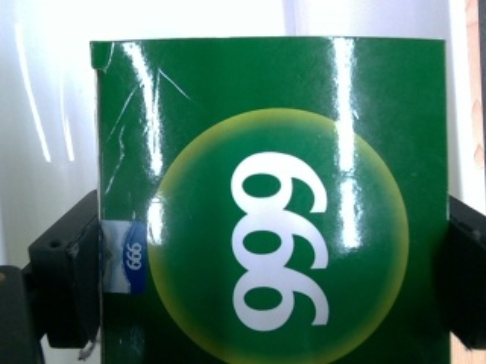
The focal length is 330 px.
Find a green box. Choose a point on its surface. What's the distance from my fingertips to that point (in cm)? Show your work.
Where the fingertips would meet: at (262, 200), depth ≈ 11.2 cm
Green box: at (274, 147), depth ≈ 7.2 cm
Forward = object depth - fingertip depth = 7.2 - 11.2 = -4.0 cm
Right of the fingertips ≈ -0.1 cm
Down from the fingertips ≈ -1.4 cm
Straight-line distance = sqrt(forward^2 + right^2 + down^2) = sqrt((-4.0)^2 + (-0.1)^2 + (-1.4)^2) = 4.2 cm
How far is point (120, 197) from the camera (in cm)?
7.3
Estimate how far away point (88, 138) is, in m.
0.221
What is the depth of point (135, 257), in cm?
7.4
